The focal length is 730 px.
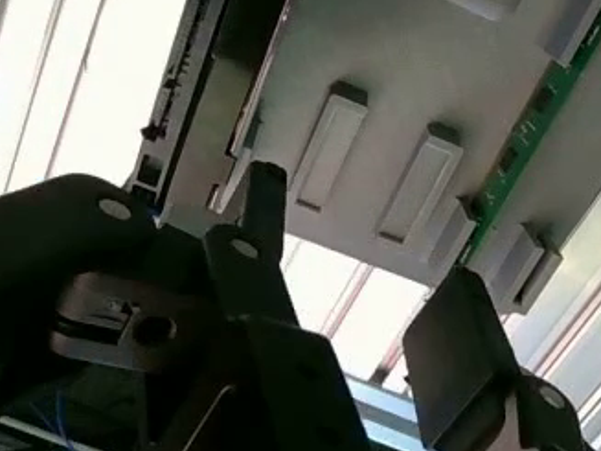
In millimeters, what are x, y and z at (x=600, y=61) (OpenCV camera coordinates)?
(130, -71, 323)

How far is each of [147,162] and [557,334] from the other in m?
0.277

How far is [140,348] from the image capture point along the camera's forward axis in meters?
0.106

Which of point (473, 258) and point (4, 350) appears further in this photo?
point (473, 258)

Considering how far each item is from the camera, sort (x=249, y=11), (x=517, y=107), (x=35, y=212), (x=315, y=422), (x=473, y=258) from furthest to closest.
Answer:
(x=473, y=258) → (x=517, y=107) → (x=249, y=11) → (x=35, y=212) → (x=315, y=422)

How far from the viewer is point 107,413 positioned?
141.3 centimetres

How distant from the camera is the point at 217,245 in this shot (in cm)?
11.4

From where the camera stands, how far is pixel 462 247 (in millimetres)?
334

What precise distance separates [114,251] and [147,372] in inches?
0.76

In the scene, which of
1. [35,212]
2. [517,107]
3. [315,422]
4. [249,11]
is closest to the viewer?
[315,422]

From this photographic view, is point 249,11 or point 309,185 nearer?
point 249,11

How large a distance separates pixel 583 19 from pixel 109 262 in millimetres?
253

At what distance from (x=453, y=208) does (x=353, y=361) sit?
10.7 centimetres

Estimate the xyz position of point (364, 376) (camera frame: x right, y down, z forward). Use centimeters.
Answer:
(3.6, 8.5, 40.4)

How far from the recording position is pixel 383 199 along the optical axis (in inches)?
13.73

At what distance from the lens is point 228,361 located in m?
0.092

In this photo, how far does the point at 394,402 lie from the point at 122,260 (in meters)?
0.331

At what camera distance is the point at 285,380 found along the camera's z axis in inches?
3.33

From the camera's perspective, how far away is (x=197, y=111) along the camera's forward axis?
184 millimetres

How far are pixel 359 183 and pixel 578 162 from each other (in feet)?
0.336

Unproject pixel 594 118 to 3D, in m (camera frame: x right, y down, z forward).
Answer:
(0.133, -0.048, 0.334)

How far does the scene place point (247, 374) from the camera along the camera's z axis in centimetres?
8.6

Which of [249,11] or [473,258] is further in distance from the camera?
[473,258]
